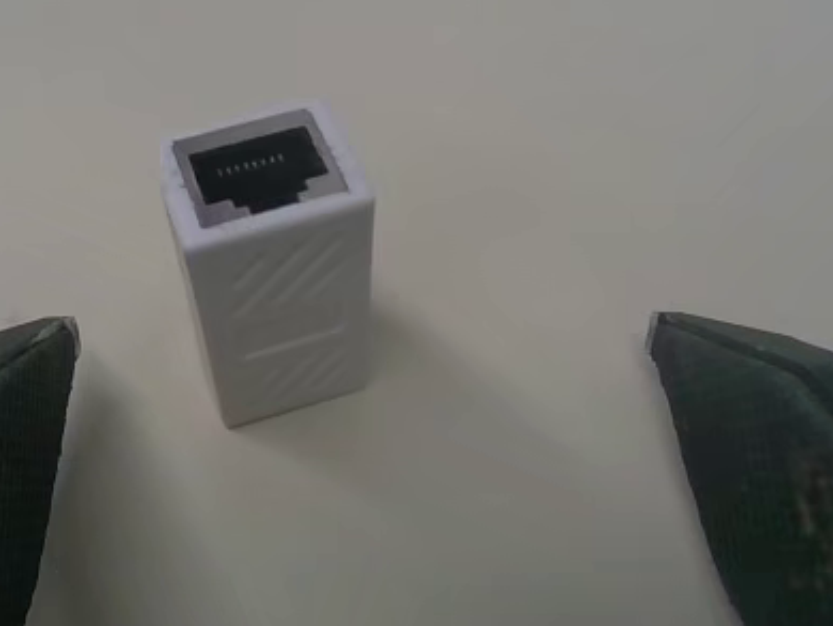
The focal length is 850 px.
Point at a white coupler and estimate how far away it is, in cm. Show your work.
Position in the image: (270, 259)
Edge pixels: (186, 287), (372, 239)
Span in the image = sqrt((372 - 186)**2 + (287 - 239)**2) = 192 px
Actual span ~ 2.0 cm
Distance = focal length * actual span / span in the image = 850 * 2.0 / 192 = 8.9 cm
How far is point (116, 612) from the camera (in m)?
0.093
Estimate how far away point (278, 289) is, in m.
0.091
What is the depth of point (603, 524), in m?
0.097
